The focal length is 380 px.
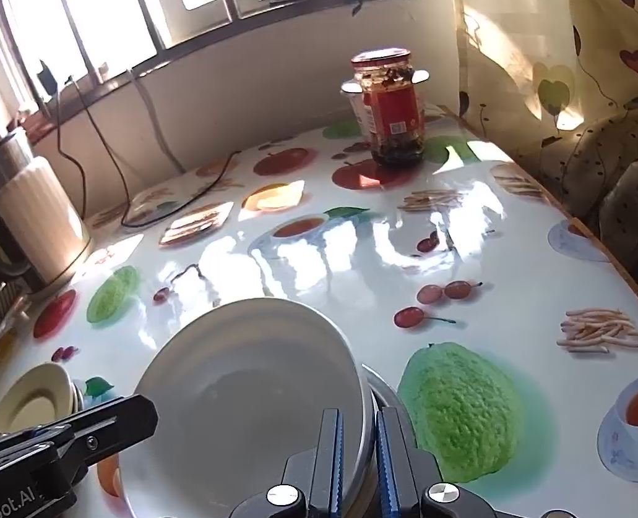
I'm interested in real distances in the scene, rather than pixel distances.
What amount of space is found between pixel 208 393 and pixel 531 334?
19.3cm

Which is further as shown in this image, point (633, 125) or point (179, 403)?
point (633, 125)

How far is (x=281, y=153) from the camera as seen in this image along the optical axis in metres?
0.57

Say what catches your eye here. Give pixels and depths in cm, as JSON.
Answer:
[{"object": "cream curtain", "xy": [588, 55], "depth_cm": 38.5}, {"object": "red-lidded jar", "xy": [393, 108], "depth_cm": 38.5}]

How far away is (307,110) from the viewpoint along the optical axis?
62.8 cm

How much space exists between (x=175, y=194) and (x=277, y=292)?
353mm

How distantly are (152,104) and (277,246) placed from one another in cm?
44.9

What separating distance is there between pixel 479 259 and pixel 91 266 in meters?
0.49

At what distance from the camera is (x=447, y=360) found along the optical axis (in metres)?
0.22

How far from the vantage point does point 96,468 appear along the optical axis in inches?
8.59

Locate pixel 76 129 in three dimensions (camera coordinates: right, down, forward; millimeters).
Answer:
(-470, -270, 602)

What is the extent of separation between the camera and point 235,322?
0.16 meters

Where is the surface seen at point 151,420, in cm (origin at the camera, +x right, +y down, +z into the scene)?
(-7.1, 6.4, 13.8)

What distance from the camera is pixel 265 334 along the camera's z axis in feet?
0.52

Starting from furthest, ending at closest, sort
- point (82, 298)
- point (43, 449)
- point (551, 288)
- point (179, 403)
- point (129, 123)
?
point (129, 123) → point (82, 298) → point (551, 288) → point (179, 403) → point (43, 449)

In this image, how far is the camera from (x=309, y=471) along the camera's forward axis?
83mm

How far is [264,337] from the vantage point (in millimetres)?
158

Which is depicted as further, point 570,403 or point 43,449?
point 570,403
